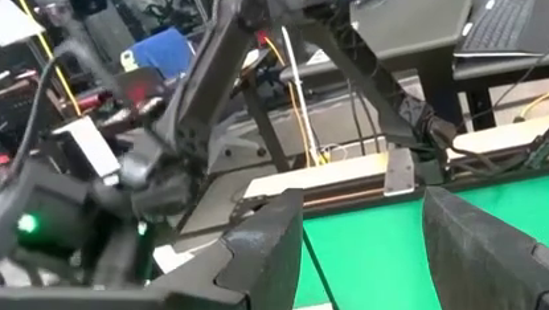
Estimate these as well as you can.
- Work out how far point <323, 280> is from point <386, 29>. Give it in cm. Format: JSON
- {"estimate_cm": 76.4}
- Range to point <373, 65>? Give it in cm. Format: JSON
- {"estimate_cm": 53.3}
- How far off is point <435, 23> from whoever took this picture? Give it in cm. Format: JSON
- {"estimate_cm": 96.4}
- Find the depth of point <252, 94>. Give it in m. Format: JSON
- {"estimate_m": 2.287}
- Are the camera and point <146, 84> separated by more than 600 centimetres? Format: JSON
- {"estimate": false}
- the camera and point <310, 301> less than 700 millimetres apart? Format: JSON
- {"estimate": true}
